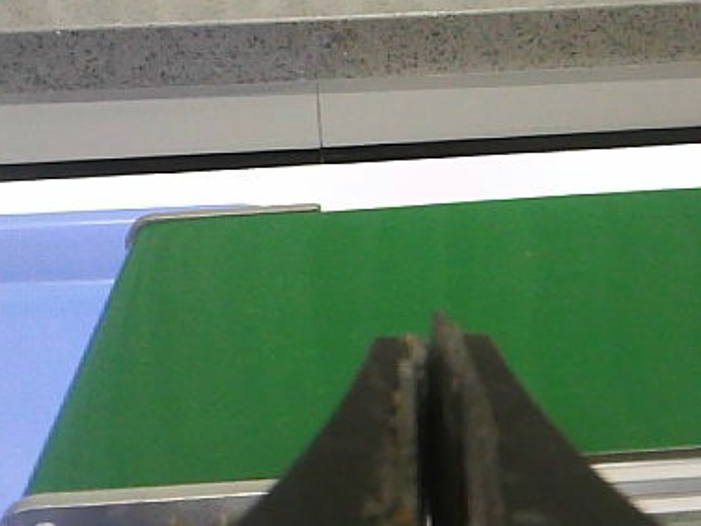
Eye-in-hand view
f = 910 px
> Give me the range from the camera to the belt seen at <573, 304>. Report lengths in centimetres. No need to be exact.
32 centimeters
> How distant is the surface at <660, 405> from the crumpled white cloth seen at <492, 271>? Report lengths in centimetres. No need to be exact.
I don't see a crumpled white cloth.
